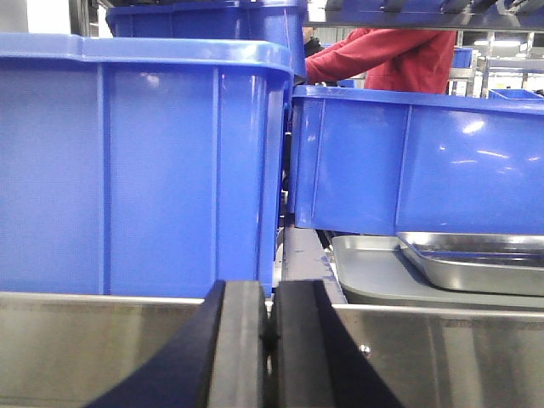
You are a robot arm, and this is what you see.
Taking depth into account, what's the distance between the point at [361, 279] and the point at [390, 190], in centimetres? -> Roughly 15.2 centimetres
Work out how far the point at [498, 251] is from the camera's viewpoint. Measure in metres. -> Roughly 0.476 metres
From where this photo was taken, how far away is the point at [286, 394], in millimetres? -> Roughly 71 millimetres
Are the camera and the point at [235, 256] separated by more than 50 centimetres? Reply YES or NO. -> NO
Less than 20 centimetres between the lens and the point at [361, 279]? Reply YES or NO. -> NO
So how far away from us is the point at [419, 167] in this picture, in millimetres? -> Roughly 510 millimetres
